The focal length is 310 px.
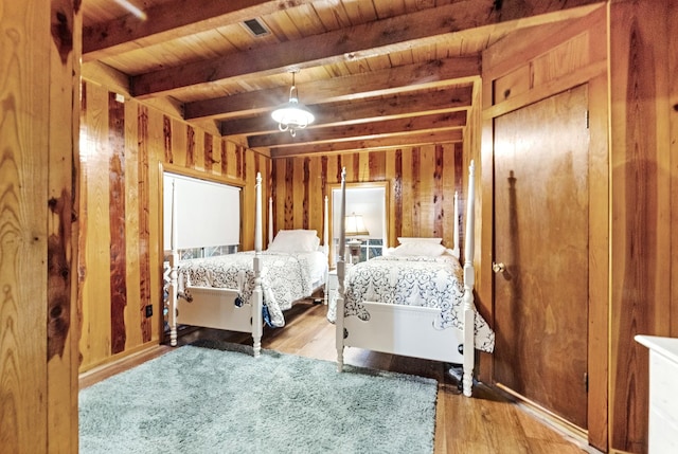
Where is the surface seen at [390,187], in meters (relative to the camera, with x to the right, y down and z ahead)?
(0.76, -0.58, 4.54)

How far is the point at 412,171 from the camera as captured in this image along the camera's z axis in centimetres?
445

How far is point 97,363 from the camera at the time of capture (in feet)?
8.20

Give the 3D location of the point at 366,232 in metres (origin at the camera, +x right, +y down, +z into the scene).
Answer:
(0.37, 0.07, 4.20)

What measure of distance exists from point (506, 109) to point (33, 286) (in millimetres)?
2468

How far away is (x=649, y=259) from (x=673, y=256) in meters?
0.08

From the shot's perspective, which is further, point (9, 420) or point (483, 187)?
point (483, 187)

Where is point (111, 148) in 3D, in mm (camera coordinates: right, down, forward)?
(-1950, -673, 2646)

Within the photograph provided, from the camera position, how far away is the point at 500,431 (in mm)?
1757

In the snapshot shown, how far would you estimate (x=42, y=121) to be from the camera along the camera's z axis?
1.98ft

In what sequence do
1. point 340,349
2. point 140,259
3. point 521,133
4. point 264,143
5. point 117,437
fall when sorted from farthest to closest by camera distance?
point 264,143, point 140,259, point 340,349, point 521,133, point 117,437

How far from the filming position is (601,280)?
1587mm

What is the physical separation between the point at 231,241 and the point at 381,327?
266 centimetres

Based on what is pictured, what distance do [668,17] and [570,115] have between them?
1.69 ft

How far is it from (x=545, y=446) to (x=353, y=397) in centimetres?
109

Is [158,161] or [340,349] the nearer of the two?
[340,349]

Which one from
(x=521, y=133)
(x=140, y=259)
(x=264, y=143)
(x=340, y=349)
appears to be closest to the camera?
(x=521, y=133)

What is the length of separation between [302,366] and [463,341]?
1263mm

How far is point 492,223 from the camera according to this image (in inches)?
86.2

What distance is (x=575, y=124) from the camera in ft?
5.63

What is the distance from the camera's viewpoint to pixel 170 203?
10.9 feet

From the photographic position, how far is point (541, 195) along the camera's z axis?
1896 mm

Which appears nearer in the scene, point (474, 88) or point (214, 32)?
point (214, 32)
